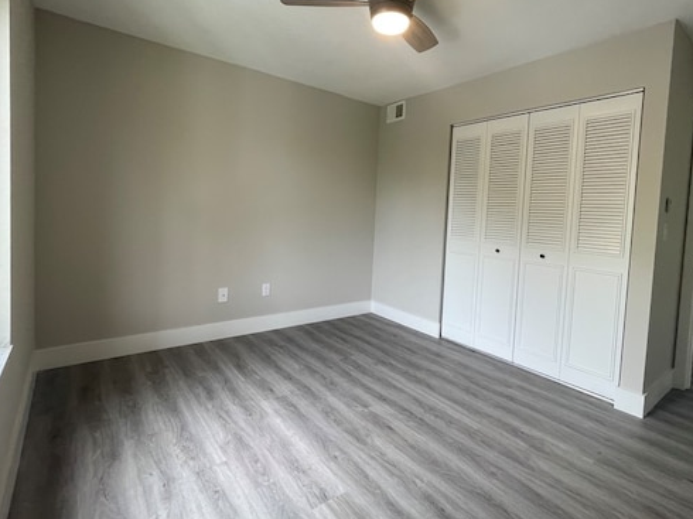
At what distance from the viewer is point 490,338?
318cm

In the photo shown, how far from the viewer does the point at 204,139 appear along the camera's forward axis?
3165 millimetres

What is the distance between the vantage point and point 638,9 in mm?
1893

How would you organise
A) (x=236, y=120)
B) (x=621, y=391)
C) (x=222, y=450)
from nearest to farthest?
(x=222, y=450)
(x=621, y=391)
(x=236, y=120)

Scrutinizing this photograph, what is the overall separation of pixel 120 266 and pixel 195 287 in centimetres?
59

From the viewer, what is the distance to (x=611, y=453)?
1.95 meters

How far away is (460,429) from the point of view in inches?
84.9

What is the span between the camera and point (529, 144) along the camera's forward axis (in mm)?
2755

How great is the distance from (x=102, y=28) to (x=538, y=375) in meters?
4.17

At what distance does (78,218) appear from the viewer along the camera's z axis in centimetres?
278

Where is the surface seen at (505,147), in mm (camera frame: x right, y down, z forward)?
(1354, -955, 2931)

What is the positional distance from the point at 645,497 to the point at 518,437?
0.58m

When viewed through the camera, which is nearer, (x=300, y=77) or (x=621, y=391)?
(x=621, y=391)

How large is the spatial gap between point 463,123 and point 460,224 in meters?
0.94

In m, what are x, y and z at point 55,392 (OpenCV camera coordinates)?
(-1.80, 0.81, 2.51)

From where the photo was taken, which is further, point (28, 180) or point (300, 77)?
point (300, 77)

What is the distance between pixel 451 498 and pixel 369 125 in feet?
11.8

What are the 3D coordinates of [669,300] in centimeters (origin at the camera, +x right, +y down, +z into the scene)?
(229, 28, 246)

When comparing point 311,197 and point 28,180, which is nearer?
point 28,180

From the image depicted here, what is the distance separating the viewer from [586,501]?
163cm

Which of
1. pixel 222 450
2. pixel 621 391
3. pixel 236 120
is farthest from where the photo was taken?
pixel 236 120

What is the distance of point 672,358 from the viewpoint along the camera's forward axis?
2.63m

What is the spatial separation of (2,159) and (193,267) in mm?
1761
